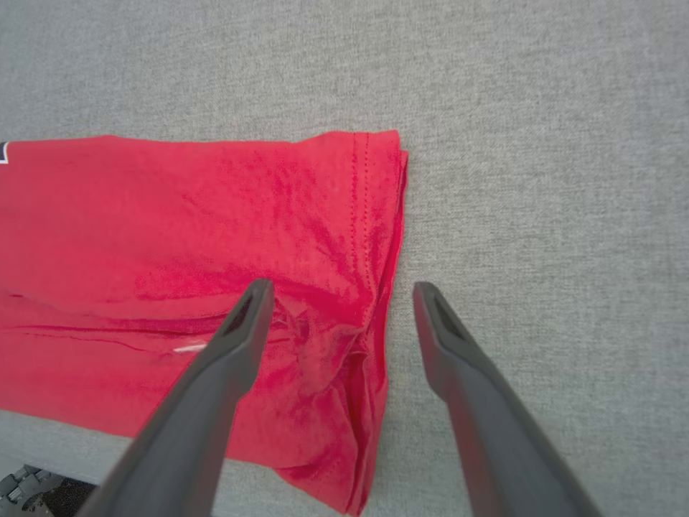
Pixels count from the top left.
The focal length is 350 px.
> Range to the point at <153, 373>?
7 inches
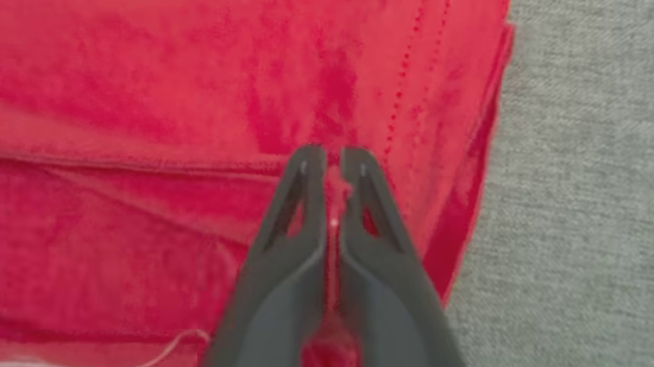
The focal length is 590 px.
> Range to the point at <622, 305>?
5 inches
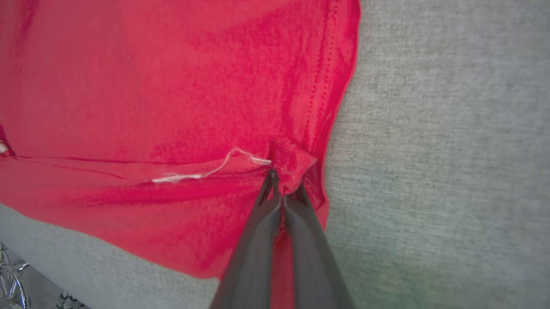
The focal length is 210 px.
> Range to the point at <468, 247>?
3 inches
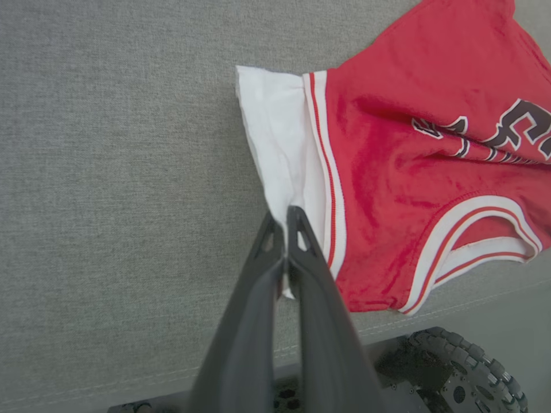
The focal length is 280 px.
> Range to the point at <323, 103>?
7 inches
